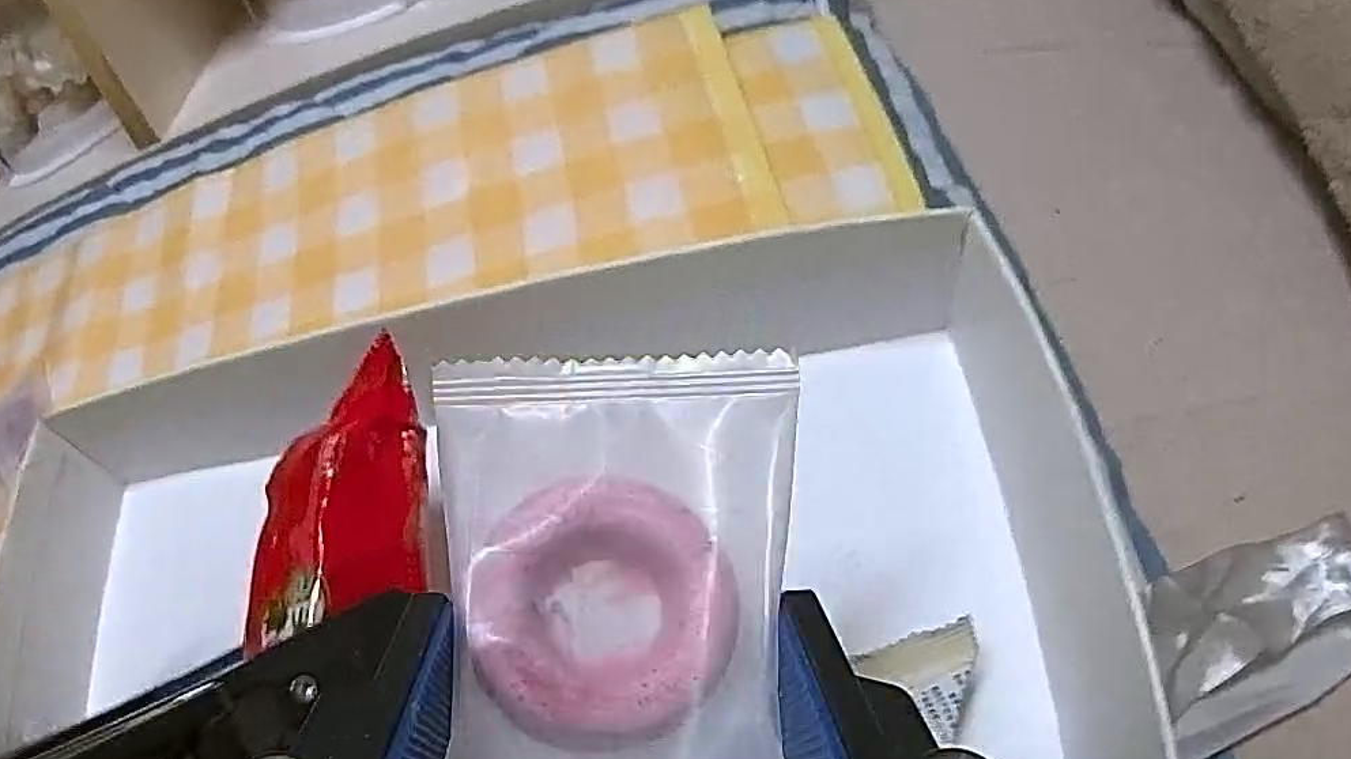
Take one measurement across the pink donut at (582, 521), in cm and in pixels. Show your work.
Physical size ~ 3.8 cm
Opposite edges: (588, 478), (614, 740)
Size in the image = sqrt((614 - 588)**2 + (740 - 478)**2) = 263 px
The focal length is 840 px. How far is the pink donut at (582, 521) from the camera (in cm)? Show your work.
Distance from the camera = focal length * physical size / size in the image = 840 * 3.8 / 263 = 12.1 cm
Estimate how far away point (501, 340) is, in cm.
22.7
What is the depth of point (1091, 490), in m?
0.15
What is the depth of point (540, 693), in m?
0.11
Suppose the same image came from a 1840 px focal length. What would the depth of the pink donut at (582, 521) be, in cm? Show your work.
Distance from the camera = focal length * physical size / size in the image = 1840 * 3.8 / 263 = 26.6 cm
